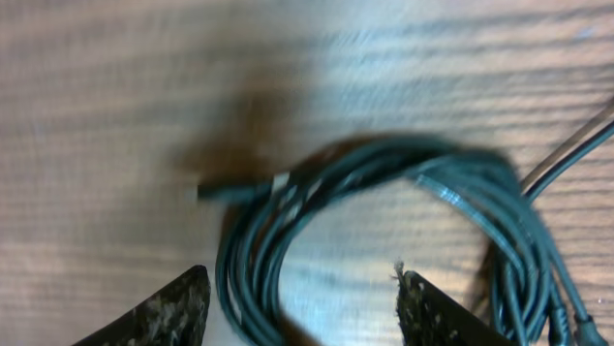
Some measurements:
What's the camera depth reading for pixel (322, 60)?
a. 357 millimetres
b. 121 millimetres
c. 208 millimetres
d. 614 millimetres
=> b.
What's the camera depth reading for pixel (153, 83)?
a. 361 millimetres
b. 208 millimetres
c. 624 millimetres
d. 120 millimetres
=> d.
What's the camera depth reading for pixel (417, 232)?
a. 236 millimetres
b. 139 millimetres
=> b.
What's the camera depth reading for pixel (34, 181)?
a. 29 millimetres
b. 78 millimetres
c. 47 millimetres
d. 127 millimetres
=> d.
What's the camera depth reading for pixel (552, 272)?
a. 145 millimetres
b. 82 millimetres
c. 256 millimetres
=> a.
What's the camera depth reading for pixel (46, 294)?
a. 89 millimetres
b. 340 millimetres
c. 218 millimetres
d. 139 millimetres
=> d.
